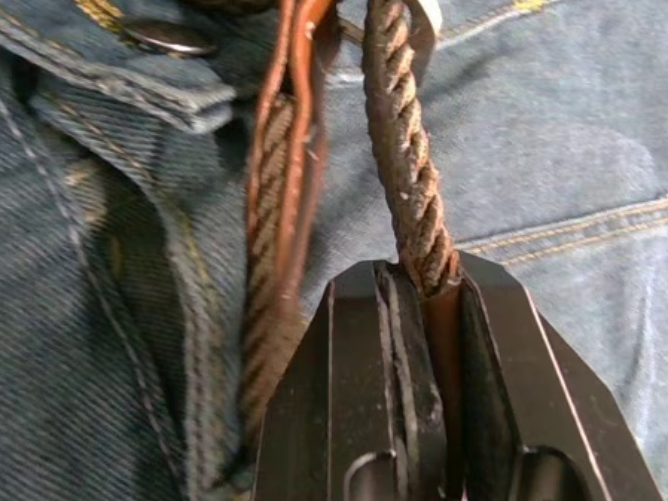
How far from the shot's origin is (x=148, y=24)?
11.8 cm

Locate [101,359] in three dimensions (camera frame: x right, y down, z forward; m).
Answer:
(-0.046, 0.021, 0.118)

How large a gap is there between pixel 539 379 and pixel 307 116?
0.056 m

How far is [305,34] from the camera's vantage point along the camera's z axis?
9.5 centimetres

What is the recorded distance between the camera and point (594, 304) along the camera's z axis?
0.218 metres

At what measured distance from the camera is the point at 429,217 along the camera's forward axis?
0.081m

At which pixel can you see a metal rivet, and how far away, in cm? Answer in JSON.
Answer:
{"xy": [162, 39], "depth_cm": 11.6}

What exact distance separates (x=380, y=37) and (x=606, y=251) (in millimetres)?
173

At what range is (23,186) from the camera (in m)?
0.114

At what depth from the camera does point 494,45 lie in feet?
0.647

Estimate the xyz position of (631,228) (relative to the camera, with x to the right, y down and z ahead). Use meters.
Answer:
(0.124, -0.009, 0.234)

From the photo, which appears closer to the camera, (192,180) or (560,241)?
(192,180)

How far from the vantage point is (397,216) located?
0.276 ft

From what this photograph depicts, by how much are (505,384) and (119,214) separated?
3.54 inches

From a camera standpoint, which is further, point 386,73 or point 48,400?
point 48,400

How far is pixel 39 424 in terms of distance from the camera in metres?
0.111

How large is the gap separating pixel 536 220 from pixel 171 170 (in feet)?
0.440

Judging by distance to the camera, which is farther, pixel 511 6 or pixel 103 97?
pixel 511 6
